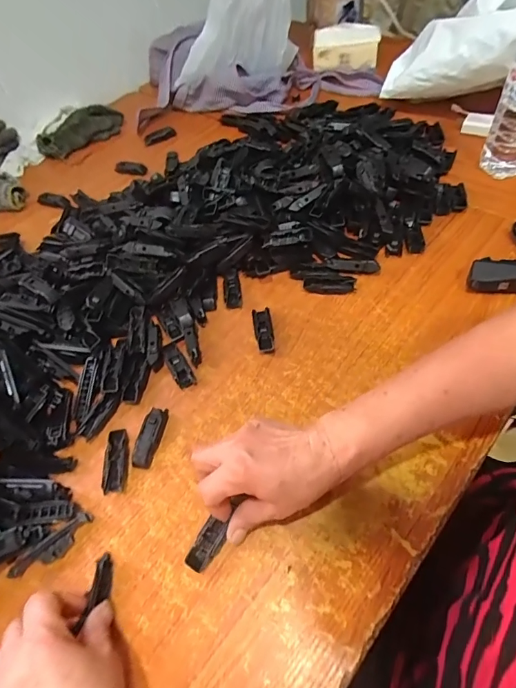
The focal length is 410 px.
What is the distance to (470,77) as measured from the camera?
0.640 metres

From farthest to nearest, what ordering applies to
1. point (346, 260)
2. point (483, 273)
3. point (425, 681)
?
point (346, 260), point (483, 273), point (425, 681)

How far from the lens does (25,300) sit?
516 millimetres

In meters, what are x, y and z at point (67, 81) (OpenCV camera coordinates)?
(-0.446, -0.614, 0.947)

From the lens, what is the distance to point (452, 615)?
13.23 inches

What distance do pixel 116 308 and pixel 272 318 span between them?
19.9 centimetres

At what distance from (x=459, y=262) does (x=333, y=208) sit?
18.6 cm

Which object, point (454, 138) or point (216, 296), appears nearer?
point (216, 296)

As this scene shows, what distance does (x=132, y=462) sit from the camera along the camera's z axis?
422 millimetres

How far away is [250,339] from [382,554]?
10.52 inches

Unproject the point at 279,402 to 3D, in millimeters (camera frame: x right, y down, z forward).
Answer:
(24, 65, 450)

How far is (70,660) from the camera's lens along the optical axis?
0.268 meters

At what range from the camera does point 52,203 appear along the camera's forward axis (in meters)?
0.710

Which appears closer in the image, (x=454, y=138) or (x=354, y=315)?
(x=354, y=315)

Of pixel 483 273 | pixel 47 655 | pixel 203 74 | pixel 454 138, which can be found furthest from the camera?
pixel 203 74

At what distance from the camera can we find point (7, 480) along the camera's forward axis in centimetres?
40.9

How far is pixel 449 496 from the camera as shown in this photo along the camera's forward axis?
0.371 meters

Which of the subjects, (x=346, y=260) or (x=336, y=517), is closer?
(x=336, y=517)

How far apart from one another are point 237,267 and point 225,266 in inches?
0.82

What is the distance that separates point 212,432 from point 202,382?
6.5 centimetres

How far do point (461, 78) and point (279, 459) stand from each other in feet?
2.231

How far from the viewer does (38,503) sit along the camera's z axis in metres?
0.397

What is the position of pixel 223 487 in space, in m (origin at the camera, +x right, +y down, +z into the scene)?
(-0.028, 0.117, 0.331)
